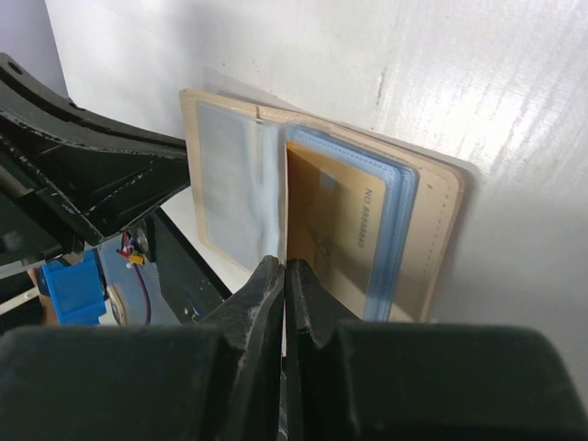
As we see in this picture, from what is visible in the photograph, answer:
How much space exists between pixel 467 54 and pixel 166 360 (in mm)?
109

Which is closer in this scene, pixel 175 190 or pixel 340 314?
pixel 340 314

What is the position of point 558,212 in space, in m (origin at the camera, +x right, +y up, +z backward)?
(0.071, 0.001, -0.095)

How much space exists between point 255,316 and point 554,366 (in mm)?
60

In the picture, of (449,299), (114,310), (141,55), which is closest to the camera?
(449,299)

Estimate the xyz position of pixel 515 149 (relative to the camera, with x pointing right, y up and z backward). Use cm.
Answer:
(6.2, 1.9, -9.8)

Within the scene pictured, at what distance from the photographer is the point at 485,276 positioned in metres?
0.12

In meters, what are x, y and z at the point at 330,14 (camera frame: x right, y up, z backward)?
(0.014, 0.075, -0.132)

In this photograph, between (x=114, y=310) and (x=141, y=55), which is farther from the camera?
(x=114, y=310)

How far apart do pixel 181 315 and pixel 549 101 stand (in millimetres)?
415

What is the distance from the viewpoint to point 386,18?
0.12 m

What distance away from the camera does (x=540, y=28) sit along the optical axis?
3.39 inches

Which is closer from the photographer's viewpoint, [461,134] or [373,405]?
[373,405]

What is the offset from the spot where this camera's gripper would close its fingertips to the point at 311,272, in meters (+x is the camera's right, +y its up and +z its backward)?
(0.009, 0.001, 0.029)

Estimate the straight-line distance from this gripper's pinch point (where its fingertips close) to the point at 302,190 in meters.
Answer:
0.03

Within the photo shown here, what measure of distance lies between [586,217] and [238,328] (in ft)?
0.30

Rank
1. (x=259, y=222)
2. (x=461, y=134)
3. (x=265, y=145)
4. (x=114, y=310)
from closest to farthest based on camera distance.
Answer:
(x=461, y=134)
(x=265, y=145)
(x=259, y=222)
(x=114, y=310)

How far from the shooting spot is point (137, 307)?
66.5 cm

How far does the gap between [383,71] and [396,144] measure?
1.00 inches

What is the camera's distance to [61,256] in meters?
0.20

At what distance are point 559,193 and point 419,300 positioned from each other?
58 mm

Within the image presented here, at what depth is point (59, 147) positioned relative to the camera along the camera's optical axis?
185 mm

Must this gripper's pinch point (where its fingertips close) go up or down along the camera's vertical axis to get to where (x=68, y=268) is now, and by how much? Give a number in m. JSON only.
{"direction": "down", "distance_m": 0.106}

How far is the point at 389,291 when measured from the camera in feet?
0.46

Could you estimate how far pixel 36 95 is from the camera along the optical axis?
186 millimetres

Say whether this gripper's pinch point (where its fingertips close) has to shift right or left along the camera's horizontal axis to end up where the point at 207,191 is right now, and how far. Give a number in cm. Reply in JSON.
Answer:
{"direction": "left", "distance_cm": 5.0}

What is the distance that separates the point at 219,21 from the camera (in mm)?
188
